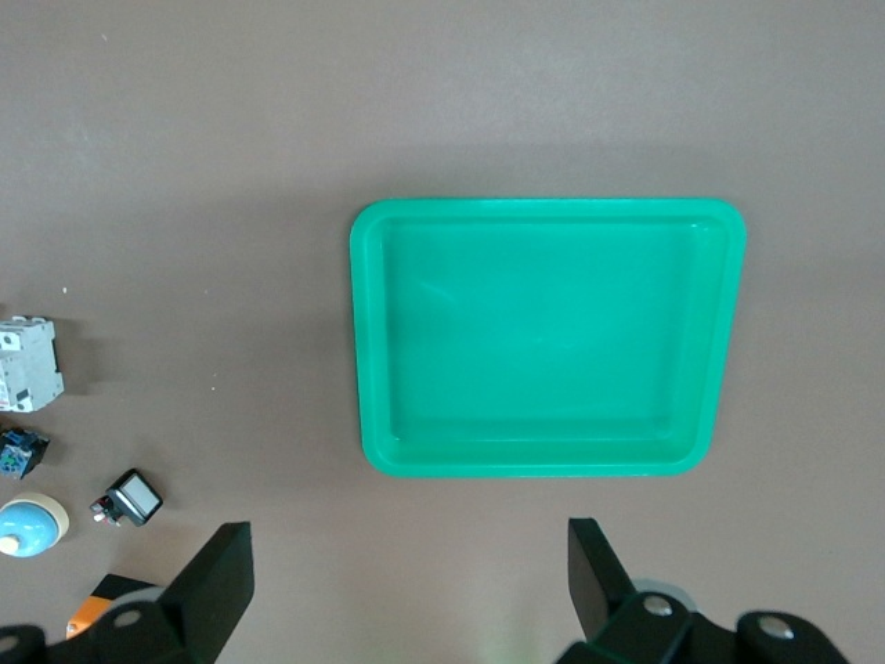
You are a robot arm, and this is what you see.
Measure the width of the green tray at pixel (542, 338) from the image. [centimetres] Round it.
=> 33 cm
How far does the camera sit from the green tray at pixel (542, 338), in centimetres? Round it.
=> 50 cm
